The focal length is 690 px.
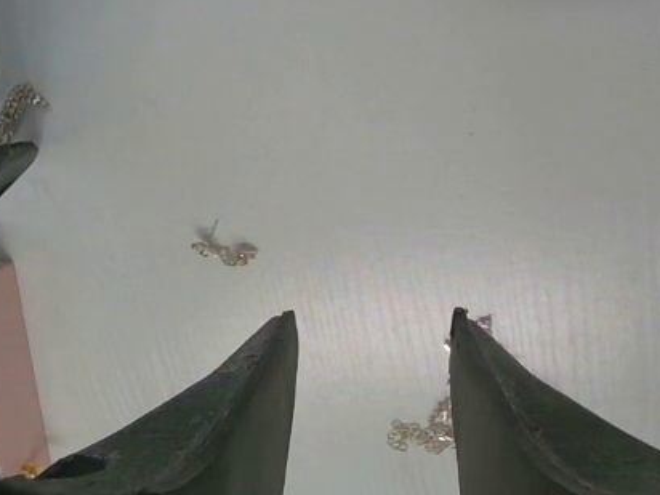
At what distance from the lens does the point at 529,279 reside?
244 millimetres

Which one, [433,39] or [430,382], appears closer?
[433,39]

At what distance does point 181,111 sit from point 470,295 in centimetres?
12.9

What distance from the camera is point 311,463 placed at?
31.3 centimetres

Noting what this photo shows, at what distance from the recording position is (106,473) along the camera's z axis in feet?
0.23

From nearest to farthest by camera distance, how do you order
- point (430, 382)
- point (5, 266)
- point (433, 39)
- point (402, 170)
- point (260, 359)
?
1. point (260, 359)
2. point (433, 39)
3. point (402, 170)
4. point (430, 382)
5. point (5, 266)

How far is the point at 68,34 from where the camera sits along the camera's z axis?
0.27 meters

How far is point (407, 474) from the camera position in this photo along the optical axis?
29.6cm

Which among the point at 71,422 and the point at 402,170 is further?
the point at 71,422

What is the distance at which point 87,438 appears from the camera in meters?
0.36

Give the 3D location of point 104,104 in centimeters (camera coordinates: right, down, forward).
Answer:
(-8.8, -5.6, 27.8)

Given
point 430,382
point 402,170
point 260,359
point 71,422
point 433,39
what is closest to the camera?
point 260,359

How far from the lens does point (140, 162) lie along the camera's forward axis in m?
0.28

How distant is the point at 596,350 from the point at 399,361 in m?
0.08

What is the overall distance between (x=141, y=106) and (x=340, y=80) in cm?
8.2

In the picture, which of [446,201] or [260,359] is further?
[446,201]

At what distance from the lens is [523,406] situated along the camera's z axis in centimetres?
9.2

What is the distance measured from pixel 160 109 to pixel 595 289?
0.17m

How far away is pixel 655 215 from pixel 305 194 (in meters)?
0.12

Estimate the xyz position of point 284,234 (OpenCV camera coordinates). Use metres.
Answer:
(-0.017, -0.005, 0.272)

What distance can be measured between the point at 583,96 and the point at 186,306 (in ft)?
0.60

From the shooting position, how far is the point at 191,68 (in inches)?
10.19

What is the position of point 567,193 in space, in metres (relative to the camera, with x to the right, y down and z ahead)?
(0.080, -0.018, 0.227)
